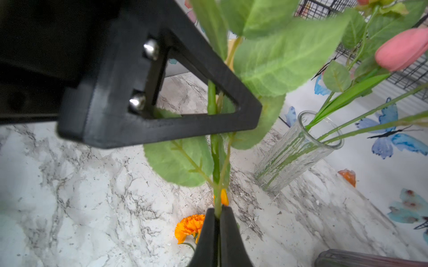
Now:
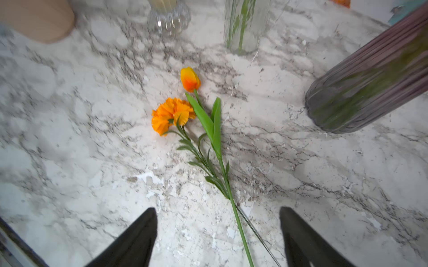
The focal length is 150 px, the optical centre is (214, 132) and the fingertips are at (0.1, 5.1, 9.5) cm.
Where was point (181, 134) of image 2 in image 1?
[195, 249]
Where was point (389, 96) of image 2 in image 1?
out of view
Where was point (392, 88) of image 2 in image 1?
out of view
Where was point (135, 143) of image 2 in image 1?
[151, 238]
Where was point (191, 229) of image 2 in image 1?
out of view
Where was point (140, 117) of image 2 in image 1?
[166, 211]
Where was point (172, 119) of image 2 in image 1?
[195, 233]
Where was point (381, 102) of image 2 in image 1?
out of view
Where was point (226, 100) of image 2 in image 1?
[244, 230]
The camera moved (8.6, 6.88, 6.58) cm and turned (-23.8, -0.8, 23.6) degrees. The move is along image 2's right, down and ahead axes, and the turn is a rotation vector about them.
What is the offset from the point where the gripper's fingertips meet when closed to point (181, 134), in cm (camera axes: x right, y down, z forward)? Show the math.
Same point in image 1: (195, 249)
Lens distortion: small, but non-square pixels can throw off triangulation
Depth: about 27.0 cm
Right of the camera = (x - centre x) * depth / focal length = (181 - 214) * 27.0 / 150 = -5.9 cm
Down from the camera = (y - centre y) * depth / focal length = (134 - 132) * 27.0 / 150 = 0.4 cm
From the fingertips = (right, down, depth) - fingertips = (-5.9, 0.4, 27.0) - (0.1, 5.1, 9.5) = (-6.0, -4.7, 17.5) cm
Between the fingers? no
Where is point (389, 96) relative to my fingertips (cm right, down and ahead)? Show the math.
Same point in image 1: out of view, so can't triangulate
Depth: about 16.9 cm
Right of the camera: about 19.8 cm
Down from the camera: about -3.8 cm
From the fingertips = (right, down, depth) - fingertips = (19.8, -3.8, 16.9) - (0.1, 5.1, 9.5) = (19.7, -8.9, 7.4) cm
Between the fingers? no
